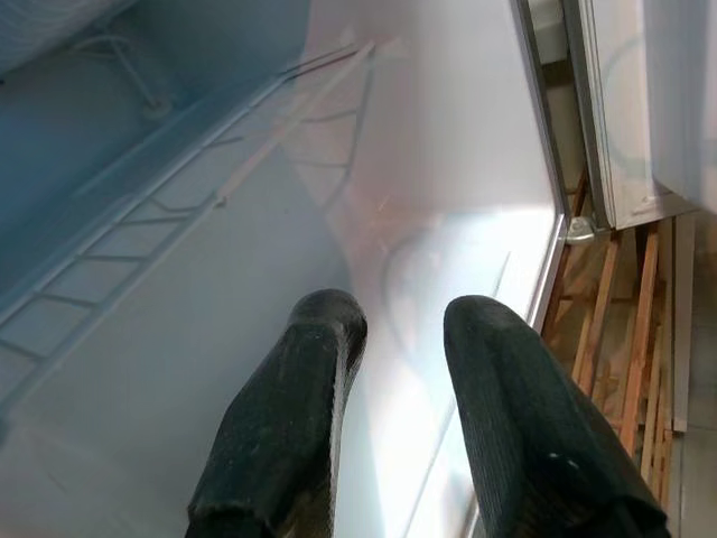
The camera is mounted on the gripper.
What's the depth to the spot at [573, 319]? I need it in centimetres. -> The camera is separated from the spot at [573, 319] by 35.9cm.
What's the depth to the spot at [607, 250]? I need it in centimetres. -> The camera is separated from the spot at [607, 250] by 38.5cm.
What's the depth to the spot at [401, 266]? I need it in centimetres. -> The camera is separated from the spot at [401, 266] by 43.0cm.
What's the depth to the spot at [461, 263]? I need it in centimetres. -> The camera is separated from the spot at [461, 263] by 39.8cm.
